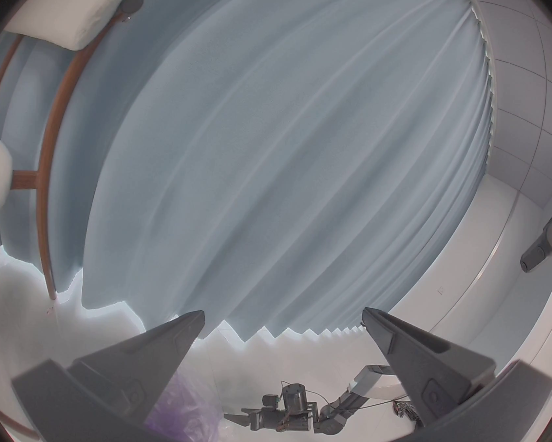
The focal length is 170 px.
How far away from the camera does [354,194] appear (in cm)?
48.4

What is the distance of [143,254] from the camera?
1.138 feet

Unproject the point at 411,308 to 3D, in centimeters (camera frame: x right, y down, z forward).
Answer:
(162.9, 103.6, 154.3)

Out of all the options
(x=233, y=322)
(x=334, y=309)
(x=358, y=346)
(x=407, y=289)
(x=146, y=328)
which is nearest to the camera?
(x=146, y=328)

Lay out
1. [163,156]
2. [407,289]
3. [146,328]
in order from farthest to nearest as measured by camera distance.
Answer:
[407,289]
[146,328]
[163,156]

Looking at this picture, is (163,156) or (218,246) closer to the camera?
(163,156)

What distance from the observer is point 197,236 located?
0.31 meters

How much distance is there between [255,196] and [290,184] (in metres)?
0.09

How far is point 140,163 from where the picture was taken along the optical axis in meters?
0.24

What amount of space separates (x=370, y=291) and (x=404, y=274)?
1.631 ft

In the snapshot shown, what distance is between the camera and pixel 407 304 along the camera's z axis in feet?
5.22

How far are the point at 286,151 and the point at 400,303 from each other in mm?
2288

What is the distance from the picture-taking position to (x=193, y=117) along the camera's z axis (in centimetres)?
25.3

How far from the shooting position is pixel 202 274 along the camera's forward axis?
440 mm

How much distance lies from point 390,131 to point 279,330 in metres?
0.93

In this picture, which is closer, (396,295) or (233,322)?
(233,322)

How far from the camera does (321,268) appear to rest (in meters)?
0.53

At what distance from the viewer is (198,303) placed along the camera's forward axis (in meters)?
0.46

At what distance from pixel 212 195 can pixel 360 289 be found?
0.93 metres

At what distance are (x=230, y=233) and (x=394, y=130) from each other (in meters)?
0.58

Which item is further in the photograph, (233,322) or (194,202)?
(233,322)

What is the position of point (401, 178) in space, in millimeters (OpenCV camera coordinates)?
(399, -141, 460)

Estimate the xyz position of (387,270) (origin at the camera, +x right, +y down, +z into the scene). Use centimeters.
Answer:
(68.3, 30.0, 90.3)
